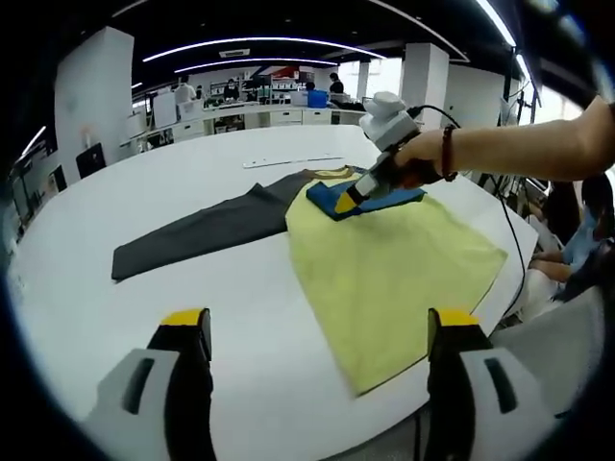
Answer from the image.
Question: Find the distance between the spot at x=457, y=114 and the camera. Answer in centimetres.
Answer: The range from the camera to the spot at x=457, y=114 is 333.9cm.

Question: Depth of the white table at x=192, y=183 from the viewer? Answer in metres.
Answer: From the lens, the white table at x=192, y=183 is about 0.424m away.

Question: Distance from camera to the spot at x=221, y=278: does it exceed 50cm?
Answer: No.

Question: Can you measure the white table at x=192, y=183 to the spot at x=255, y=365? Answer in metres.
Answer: Measured point to point, the white table at x=192, y=183 and the spot at x=255, y=365 are 0.438m apart.

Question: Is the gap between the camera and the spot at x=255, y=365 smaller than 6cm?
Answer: No.

